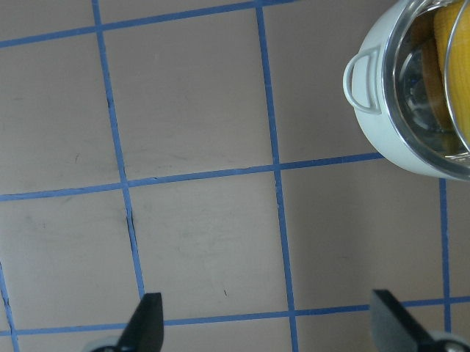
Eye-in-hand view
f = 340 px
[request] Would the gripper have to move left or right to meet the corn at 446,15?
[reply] Right.
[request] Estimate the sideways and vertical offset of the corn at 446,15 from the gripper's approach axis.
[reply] Right: 23.1 cm, then up: 22.1 cm.
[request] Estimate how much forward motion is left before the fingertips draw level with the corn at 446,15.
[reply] 25.6 cm.
